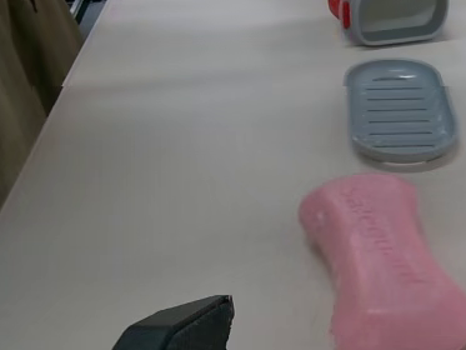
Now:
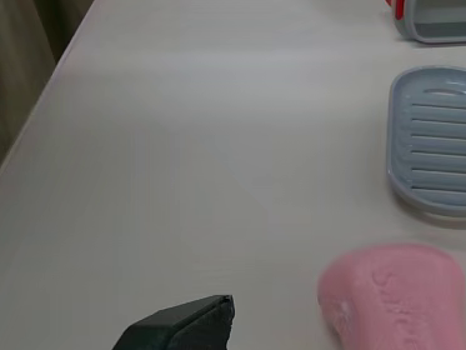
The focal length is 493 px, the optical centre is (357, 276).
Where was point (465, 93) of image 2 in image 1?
[408, 77]
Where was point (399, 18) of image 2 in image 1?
[346, 27]
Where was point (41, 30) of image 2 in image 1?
[31, 90]
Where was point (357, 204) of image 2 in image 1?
[326, 162]
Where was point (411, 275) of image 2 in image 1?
[370, 188]
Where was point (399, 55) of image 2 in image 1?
[350, 56]
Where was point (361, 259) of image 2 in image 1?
[330, 183]
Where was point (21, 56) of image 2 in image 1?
[14, 114]
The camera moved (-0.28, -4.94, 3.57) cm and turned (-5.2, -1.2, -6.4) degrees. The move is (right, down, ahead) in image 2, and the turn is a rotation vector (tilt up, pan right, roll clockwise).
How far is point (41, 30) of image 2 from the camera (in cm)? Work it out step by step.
In image 1: (31, 90)
Lens distortion: too large to triangulate
Depth by eye ≈ 54.8 cm
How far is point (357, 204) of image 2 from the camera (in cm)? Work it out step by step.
In image 1: (326, 162)
Lens distortion: small
Without the rotation = (326, 162) rotated by (5.2, 1.2, 6.4) degrees = (351, 112)
Parallax in y = 112 − 204 = -92 px
Pixels from centre = 112 − 276 = -164 px
Depth = (focal length × move down − pixels from centre × move ahead) ÷ parallax = (493 × (-4.94) − (-164) × 3.57) ÷ (-92) = (-2435.42 − (-585.48)) ÷ (-92) = -1849.94 ÷ (-92) = 20.1 cm
